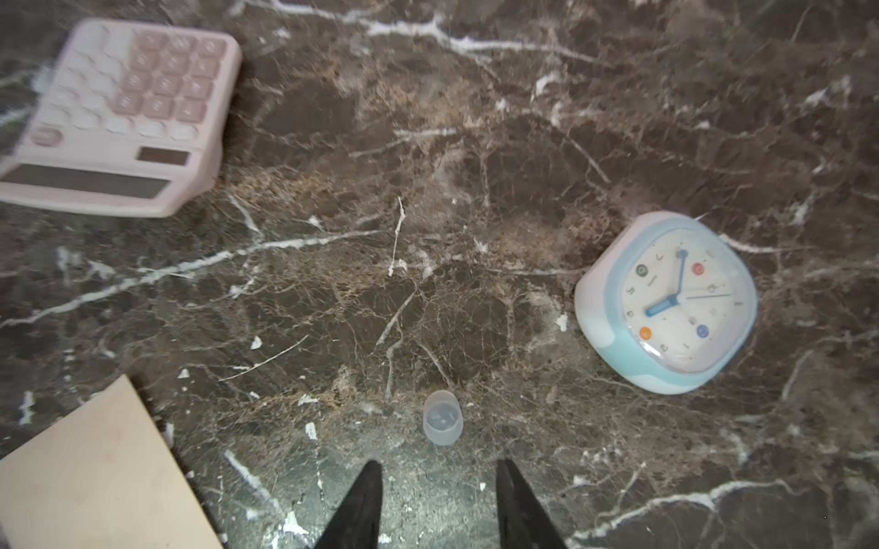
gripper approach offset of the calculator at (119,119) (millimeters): 168
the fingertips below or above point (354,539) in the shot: above
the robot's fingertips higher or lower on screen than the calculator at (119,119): lower
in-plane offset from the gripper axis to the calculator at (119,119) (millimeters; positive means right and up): (-209, 82)
